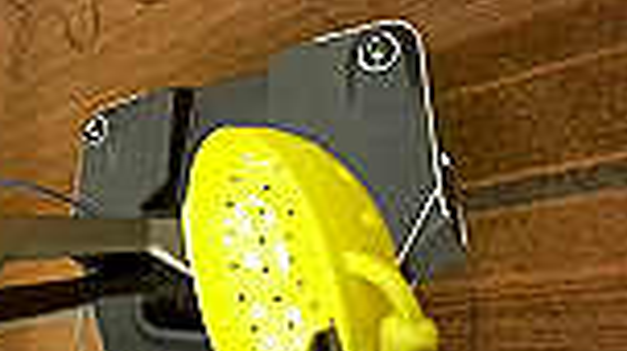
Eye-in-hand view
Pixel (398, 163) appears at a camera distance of 45cm.
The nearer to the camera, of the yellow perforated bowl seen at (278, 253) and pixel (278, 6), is the yellow perforated bowl seen at (278, 253).
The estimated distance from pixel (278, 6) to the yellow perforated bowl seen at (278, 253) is 79cm.
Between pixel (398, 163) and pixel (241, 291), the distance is 30cm.
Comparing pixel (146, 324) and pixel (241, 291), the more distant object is pixel (146, 324).
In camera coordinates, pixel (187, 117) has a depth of 67cm.
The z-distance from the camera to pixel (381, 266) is 13cm.
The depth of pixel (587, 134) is 66cm.
